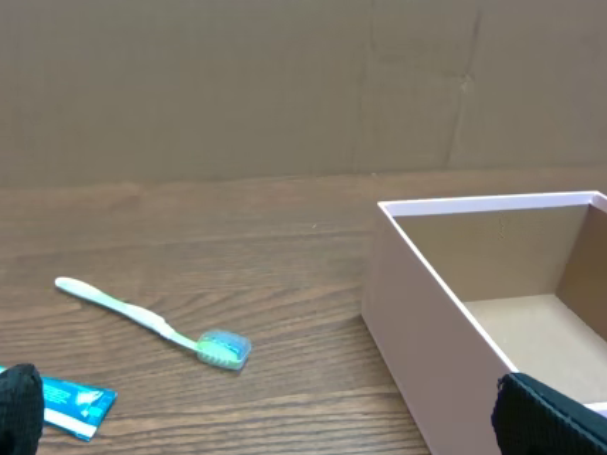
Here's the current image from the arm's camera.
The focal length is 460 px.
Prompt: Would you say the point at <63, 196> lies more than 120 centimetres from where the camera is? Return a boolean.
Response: False

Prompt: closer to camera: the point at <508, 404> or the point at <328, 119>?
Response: The point at <508, 404>.

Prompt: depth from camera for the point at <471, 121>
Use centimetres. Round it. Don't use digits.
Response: Sixty-six centimetres.

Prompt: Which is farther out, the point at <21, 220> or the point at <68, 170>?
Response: The point at <68, 170>.

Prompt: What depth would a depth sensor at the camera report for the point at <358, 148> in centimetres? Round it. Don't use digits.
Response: Sixty-four centimetres.

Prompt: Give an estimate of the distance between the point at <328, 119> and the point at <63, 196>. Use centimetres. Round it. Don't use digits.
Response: Thirty-five centimetres.

